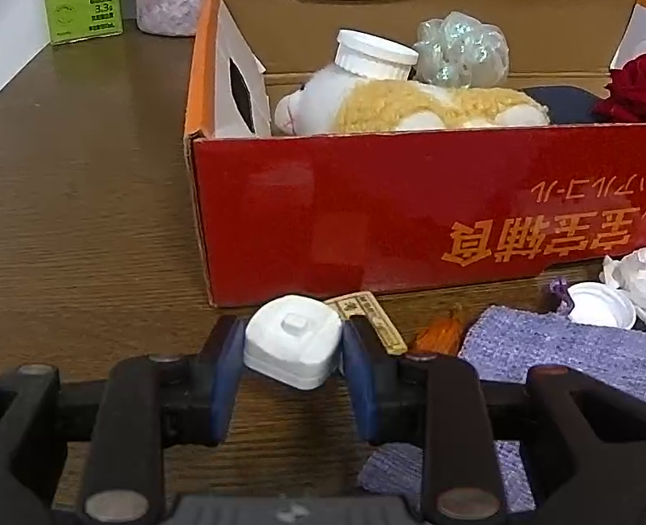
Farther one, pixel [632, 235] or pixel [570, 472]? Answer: pixel [632, 235]
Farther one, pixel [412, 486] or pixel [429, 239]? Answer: pixel [429, 239]
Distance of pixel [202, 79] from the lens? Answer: approximately 8.7 inches
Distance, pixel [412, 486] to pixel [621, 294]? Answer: approximately 4.7 inches
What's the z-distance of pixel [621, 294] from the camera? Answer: approximately 8.5 inches
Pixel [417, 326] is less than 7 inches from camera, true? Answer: no
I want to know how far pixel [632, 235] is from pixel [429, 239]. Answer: approximately 3.8 inches
